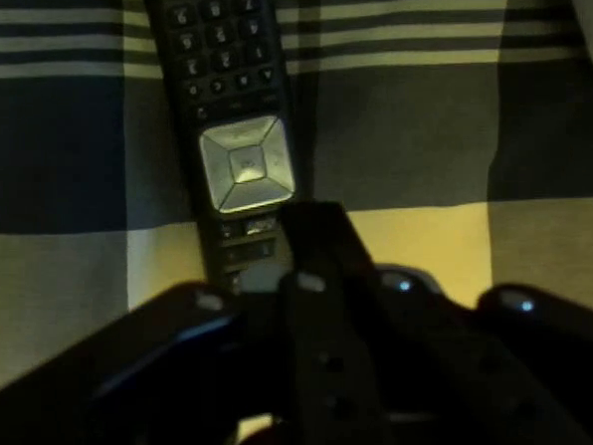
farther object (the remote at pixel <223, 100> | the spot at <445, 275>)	spot at <445, 275>
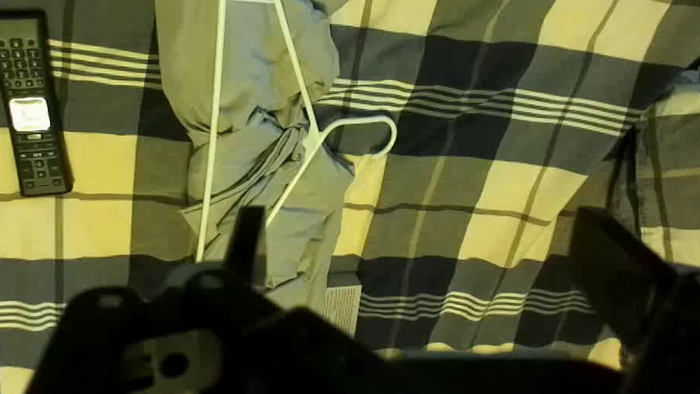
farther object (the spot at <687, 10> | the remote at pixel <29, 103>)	spot at <687, 10>
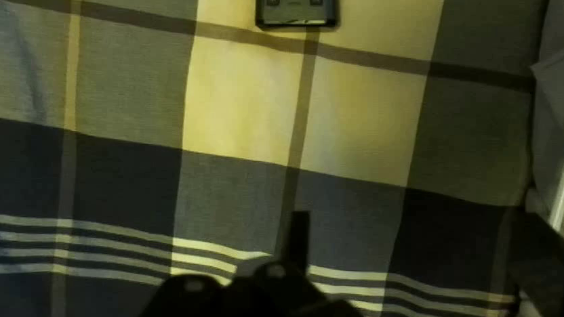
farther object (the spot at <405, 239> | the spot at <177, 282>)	spot at <405, 239>
